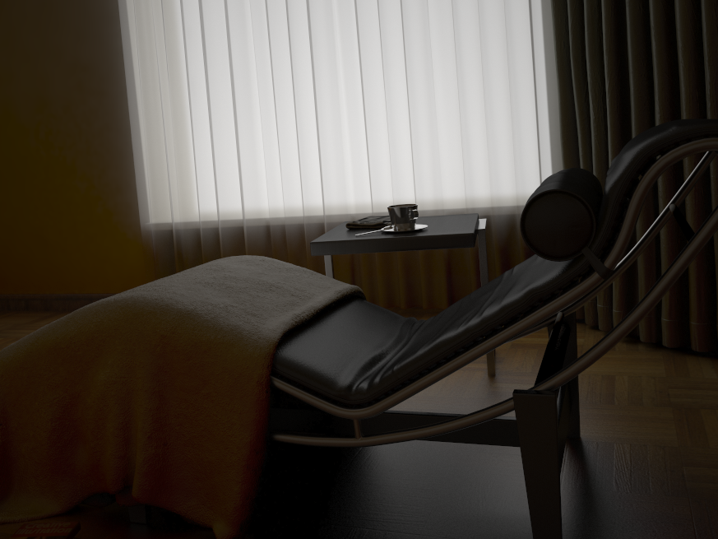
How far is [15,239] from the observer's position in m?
4.18

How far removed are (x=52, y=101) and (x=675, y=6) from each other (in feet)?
10.4

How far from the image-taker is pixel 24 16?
387 centimetres

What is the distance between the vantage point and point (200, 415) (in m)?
1.57

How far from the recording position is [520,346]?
276cm

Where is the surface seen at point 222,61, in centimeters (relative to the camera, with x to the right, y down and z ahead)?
(-66, -101, 344)

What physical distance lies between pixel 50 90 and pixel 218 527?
3133 mm

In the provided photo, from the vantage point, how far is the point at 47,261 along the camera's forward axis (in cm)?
412

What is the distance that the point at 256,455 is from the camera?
1.52 m

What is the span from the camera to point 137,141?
368 cm

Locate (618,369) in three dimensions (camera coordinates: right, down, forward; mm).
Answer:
(847, 322, 2439)

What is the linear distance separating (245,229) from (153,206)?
0.54 meters

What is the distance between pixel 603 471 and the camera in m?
1.76

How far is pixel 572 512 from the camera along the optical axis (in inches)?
62.6

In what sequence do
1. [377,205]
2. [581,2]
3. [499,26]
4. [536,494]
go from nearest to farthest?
[536,494] → [581,2] → [499,26] → [377,205]

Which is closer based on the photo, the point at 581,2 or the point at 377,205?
the point at 581,2

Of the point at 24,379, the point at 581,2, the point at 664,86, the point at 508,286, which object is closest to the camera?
the point at 508,286

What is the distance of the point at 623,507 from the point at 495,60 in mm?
1983

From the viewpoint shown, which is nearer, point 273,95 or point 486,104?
point 486,104

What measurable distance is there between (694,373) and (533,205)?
4.44 ft

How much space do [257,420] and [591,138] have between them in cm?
180

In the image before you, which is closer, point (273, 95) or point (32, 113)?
point (273, 95)

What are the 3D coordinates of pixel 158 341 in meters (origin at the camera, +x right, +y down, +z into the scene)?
(-0.43, 0.15, 1.58)
